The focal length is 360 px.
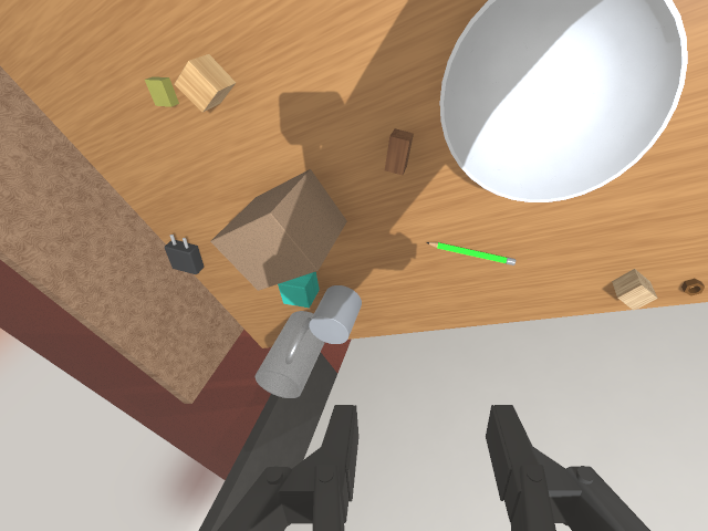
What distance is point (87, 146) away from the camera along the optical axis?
19.65 inches

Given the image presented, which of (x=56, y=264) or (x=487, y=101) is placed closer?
(x=487, y=101)

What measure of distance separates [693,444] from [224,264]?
72.1cm

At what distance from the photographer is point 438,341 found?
0.818 metres

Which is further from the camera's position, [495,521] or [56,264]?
[56,264]

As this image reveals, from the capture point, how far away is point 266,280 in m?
0.411

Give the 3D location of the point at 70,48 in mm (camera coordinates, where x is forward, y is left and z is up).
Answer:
(414, 286, 224)

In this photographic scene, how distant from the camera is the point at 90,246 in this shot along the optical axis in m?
0.603

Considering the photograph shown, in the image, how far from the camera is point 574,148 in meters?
0.291

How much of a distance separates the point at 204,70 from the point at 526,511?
1.316ft

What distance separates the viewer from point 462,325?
496 mm

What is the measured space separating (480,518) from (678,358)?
0.414 meters

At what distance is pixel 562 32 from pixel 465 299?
0.304 metres

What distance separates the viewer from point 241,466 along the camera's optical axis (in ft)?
5.890

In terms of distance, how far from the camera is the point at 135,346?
0.629m

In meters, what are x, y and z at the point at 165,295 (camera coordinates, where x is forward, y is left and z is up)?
(0.684, 0.322, -0.054)

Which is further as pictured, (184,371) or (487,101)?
(184,371)
